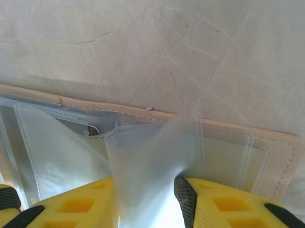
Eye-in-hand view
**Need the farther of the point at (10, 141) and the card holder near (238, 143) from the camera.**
The point at (10, 141)

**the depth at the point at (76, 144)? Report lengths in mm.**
95 millimetres

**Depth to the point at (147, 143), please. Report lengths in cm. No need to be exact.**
8 centimetres

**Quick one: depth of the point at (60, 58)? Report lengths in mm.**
81 millimetres

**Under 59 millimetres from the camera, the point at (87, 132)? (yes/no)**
No

